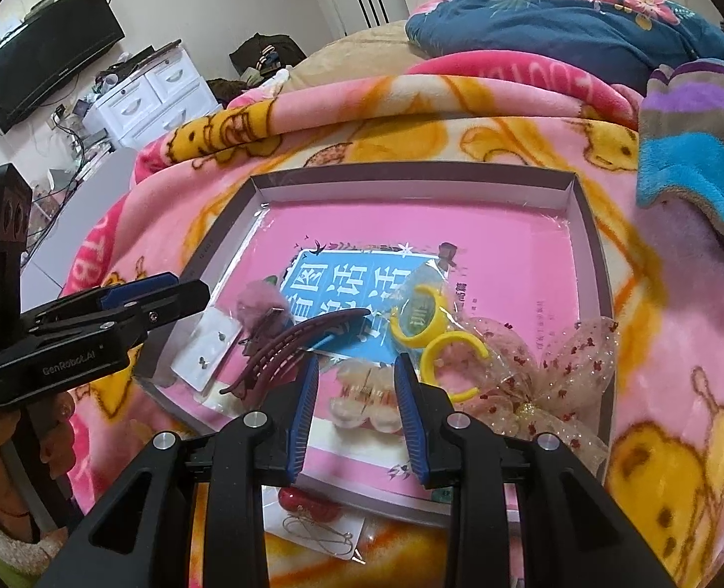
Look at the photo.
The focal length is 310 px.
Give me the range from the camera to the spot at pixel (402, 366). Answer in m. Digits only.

0.112

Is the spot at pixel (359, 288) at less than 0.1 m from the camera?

no

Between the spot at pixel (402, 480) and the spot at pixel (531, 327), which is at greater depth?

spot at pixel (531, 327)

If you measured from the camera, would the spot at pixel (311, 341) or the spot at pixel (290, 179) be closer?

spot at pixel (311, 341)

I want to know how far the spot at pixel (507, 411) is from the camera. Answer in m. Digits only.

0.128

